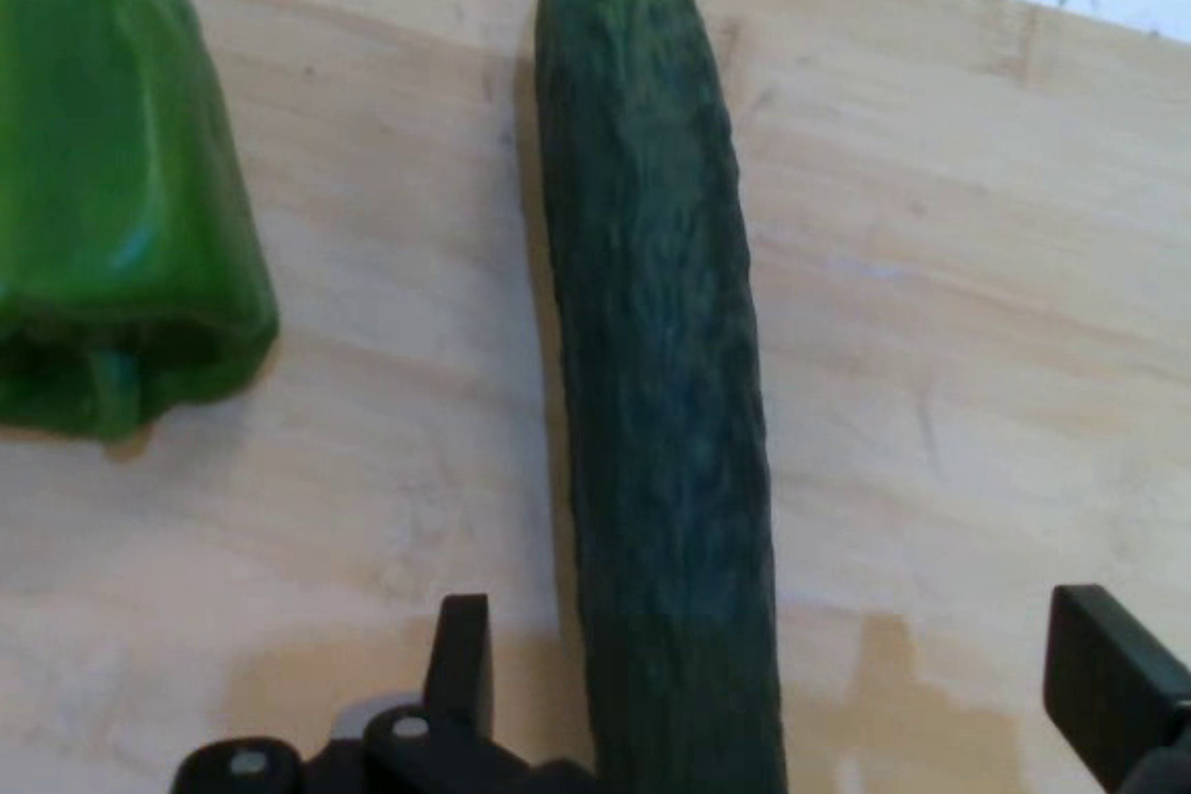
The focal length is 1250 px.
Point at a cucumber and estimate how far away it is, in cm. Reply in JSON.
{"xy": [664, 416], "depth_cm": 22.8}
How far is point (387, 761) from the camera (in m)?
0.124
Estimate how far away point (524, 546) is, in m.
0.268
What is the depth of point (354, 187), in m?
0.285
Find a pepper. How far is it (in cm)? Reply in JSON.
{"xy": [52, 189], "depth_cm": 21.8}
